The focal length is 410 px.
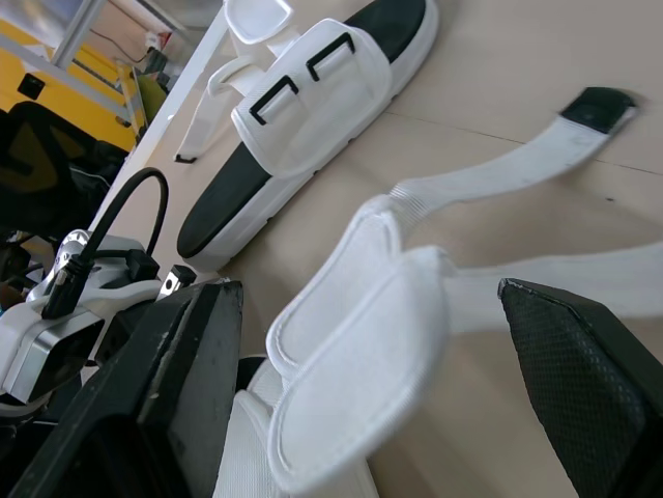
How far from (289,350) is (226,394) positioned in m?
0.090

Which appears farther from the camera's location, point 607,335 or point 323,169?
point 323,169

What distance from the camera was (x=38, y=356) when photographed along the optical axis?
0.179 metres

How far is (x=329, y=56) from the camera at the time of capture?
232 mm

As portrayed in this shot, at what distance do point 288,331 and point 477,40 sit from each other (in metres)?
0.187

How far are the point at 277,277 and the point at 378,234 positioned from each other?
0.122 m

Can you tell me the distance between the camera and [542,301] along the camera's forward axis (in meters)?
0.081

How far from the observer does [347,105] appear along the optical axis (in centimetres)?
25.2

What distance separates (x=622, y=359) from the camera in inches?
2.42

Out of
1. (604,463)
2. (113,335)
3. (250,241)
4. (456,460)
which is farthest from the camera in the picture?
(250,241)

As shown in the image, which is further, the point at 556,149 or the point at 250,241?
the point at 250,241

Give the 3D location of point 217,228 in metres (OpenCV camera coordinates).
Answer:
(-0.083, -0.015, 0.289)

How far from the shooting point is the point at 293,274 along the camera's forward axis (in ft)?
0.825

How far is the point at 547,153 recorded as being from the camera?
0.162 m

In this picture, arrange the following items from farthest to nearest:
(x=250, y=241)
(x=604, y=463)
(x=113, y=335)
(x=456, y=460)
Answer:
(x=250, y=241), (x=113, y=335), (x=456, y=460), (x=604, y=463)

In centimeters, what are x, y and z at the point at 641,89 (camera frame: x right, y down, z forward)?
(11.7, -6.0, 15.2)

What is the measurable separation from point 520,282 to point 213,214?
0.248m

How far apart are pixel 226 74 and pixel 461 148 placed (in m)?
0.187

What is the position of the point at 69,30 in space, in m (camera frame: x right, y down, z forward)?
(-0.638, -0.529, 0.969)

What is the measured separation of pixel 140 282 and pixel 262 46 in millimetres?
192

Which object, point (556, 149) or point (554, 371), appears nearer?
point (554, 371)

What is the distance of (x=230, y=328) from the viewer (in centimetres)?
9.0

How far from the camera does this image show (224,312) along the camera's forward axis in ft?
0.280
